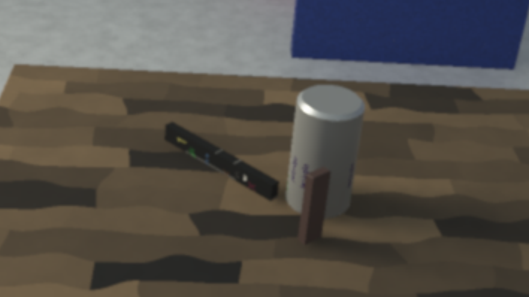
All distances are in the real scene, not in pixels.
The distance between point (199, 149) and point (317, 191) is 18 centimetres.
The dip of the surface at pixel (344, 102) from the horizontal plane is 0 degrees.
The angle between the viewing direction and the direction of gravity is 57 degrees.
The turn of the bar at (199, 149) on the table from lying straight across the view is 41 degrees.
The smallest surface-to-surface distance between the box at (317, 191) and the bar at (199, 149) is 6 centimetres.
